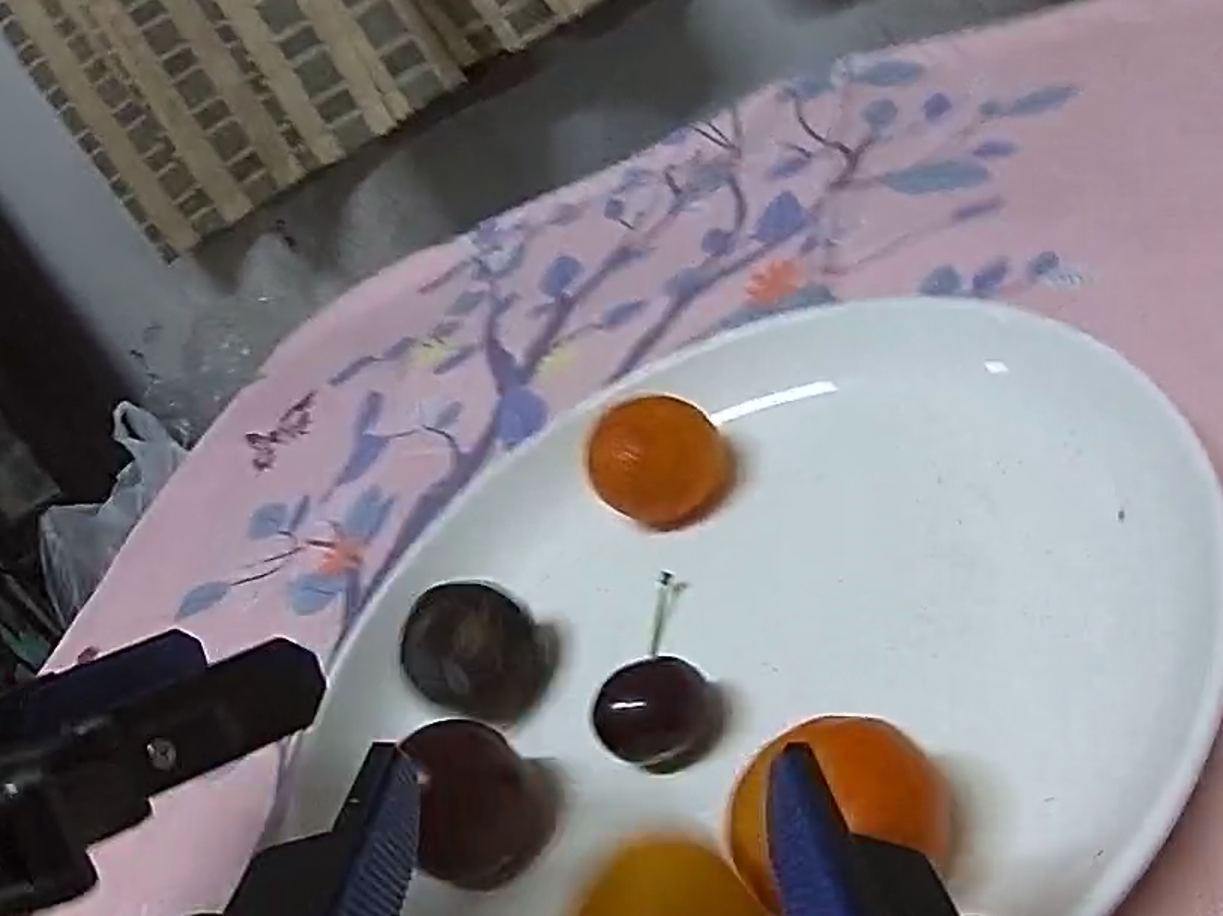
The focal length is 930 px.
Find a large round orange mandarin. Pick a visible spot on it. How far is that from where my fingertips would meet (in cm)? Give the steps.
Where the fingertips would meet: at (602, 788), depth ≈ 12.9 cm
Large round orange mandarin: at (660, 463), depth ≈ 28.8 cm
Ahead = object depth - fingertip depth = 28.8 - 12.9 = 15.9 cm
Right of the fingertips ≈ 1.9 cm
Down from the fingertips ≈ -5.8 cm
Distance = √(ahead² + right² + down²) = √(15.9² + 1.9² + (-5.8)²) = 17.0 cm
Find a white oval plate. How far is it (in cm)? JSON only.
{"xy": [968, 536], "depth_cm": 23.2}
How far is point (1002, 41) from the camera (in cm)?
44.3
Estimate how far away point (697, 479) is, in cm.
29.0
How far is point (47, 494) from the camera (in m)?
1.566
